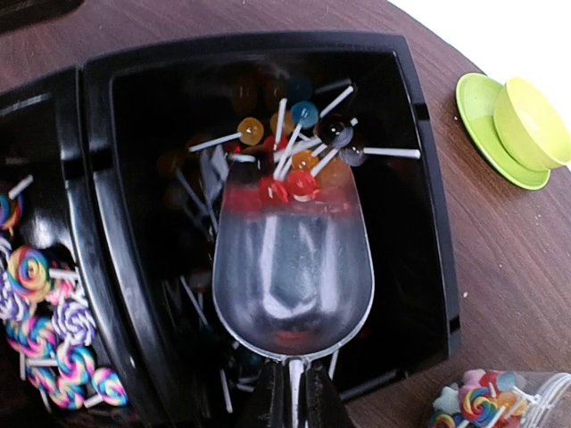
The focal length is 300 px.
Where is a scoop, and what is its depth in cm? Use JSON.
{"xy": [294, 281], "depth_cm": 11.0}
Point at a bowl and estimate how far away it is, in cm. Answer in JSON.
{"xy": [528, 118], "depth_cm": 27.2}
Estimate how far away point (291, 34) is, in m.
0.093
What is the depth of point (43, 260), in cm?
11.6
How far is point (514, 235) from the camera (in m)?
0.237
